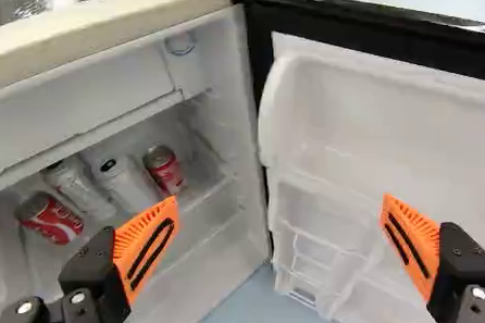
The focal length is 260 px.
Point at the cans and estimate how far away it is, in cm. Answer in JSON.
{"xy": [50, 215], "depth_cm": 43.0}
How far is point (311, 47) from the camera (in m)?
0.234
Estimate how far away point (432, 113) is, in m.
0.219
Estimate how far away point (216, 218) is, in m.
0.704
